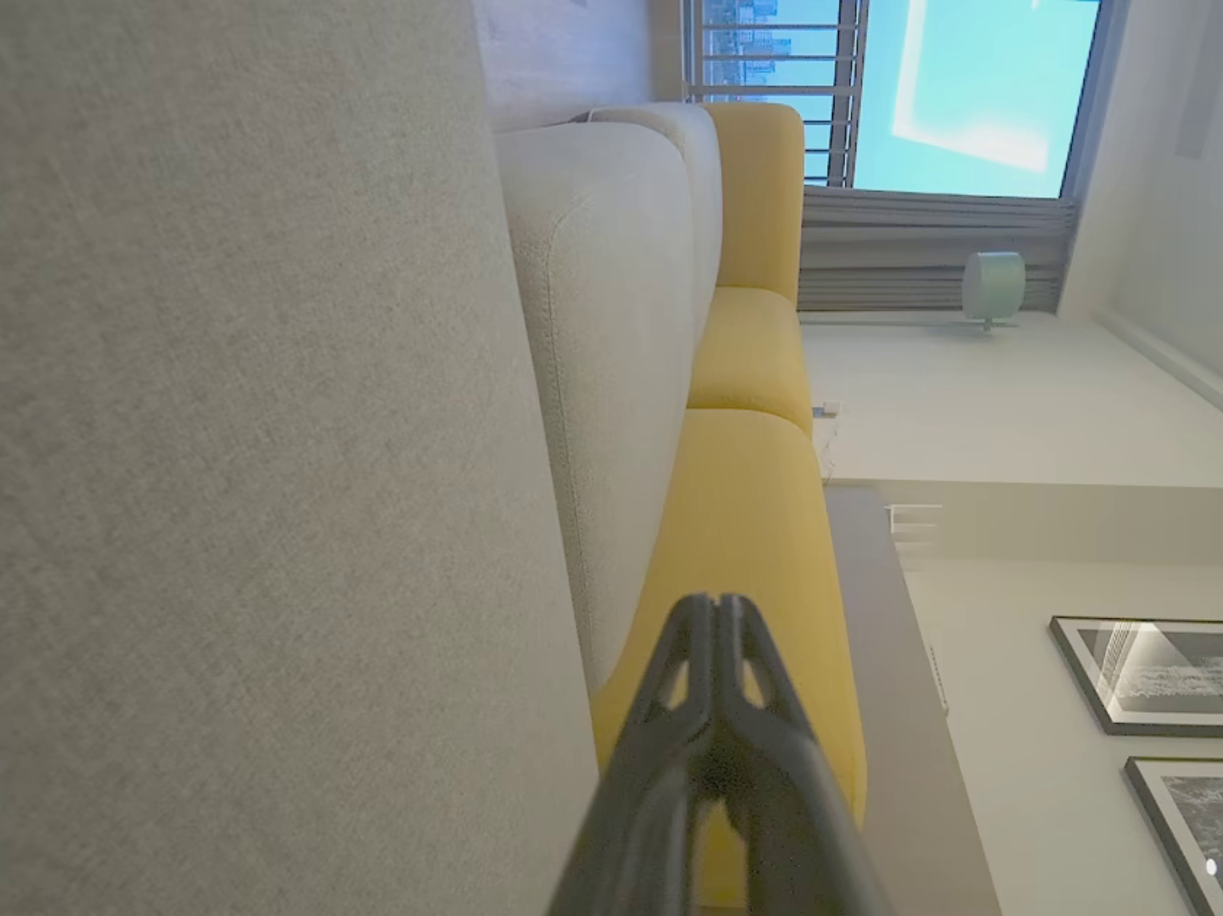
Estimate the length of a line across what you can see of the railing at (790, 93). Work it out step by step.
Actual size ≈ 82.5 cm
Edges: (687, 93), (860, 93)
Size in pixels = 860 − 687 = 173 px
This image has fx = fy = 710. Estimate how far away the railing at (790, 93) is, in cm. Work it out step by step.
Distance from the camera = focal length × actual size / size in pixels = 710 × 82.5 / 173 = 338.6 cm
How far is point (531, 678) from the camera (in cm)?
39.1
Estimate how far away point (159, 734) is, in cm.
15.2
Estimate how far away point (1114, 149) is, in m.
3.21
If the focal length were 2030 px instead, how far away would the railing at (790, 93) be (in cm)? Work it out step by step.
Distance from the camera = focal length × actual size / size in pixels = 2030 × 82.5 / 173 = 968.1 cm
